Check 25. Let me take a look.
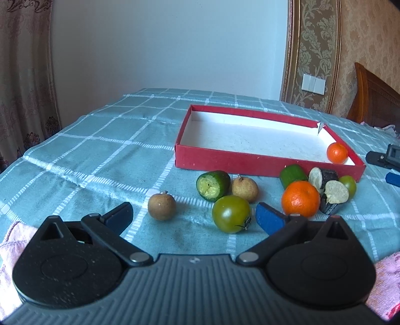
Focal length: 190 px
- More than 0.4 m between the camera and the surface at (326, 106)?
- Yes.
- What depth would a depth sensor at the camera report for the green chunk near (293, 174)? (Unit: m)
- Approx. 0.199 m.
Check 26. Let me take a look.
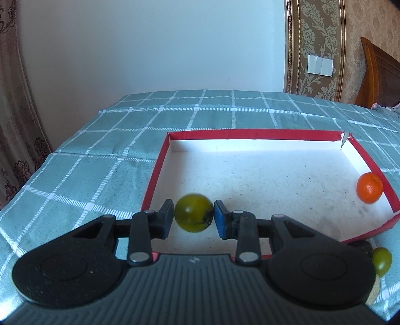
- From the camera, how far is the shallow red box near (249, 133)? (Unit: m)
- Approx. 0.271 m.
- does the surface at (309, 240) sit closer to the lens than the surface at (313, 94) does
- Yes.
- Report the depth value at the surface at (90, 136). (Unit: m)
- Approx. 0.378 m.
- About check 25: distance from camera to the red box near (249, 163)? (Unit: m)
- Approx. 0.221 m.
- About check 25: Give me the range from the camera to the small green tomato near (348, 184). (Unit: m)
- Approx. 0.177 m.
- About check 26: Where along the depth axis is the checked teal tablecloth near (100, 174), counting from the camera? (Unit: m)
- Approx. 0.260 m.
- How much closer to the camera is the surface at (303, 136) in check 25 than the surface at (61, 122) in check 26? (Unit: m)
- 0.392 m.
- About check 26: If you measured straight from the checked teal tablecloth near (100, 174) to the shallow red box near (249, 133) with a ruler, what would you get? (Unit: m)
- Approx. 0.237 m.
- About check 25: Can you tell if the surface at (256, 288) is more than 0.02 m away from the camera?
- Yes.
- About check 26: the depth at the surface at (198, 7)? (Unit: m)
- Approx. 0.561 m.
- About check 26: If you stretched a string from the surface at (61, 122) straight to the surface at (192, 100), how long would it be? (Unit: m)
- Approx. 0.713 m.
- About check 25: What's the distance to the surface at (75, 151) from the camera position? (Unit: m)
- Approx. 0.266 m.
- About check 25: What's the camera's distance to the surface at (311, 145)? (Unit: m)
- Approx. 0.333 m.
